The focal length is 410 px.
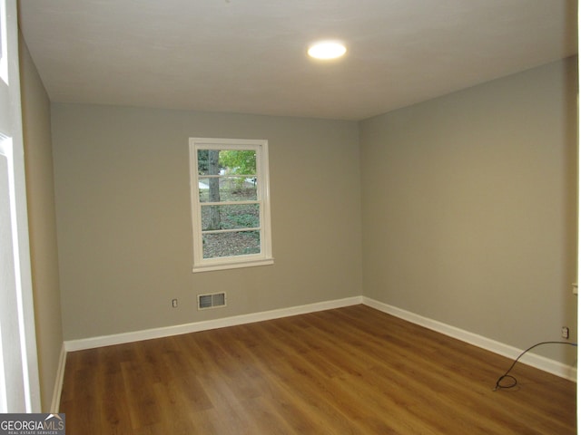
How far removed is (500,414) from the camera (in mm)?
2676

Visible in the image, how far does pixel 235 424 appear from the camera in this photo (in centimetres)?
267

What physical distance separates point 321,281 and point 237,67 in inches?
119

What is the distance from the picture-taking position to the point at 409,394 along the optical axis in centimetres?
299

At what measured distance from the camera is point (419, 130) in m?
4.36

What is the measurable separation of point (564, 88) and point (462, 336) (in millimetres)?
2347

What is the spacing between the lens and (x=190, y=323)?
4.48 meters

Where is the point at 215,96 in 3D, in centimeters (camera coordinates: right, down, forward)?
(-69, -112, 380)

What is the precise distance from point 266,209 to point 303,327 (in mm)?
1417

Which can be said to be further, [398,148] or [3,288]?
[398,148]

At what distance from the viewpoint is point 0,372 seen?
2.16 feet

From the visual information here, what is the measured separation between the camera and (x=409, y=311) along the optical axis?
4660 millimetres

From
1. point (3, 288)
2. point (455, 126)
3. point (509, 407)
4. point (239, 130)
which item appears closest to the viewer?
point (3, 288)

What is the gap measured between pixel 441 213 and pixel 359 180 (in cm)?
144

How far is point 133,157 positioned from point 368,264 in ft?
10.2

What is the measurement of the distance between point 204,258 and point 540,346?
3.32 meters

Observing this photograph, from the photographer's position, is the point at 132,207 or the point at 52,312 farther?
the point at 132,207

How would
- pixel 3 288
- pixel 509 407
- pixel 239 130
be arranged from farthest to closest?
1. pixel 239 130
2. pixel 509 407
3. pixel 3 288

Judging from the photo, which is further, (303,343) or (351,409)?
(303,343)

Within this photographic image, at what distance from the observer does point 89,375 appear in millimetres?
3443

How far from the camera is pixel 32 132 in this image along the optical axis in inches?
100

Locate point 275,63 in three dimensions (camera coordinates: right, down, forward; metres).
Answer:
(-0.11, -1.09, 2.92)

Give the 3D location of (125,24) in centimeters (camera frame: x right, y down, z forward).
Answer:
(-88, -104, 221)
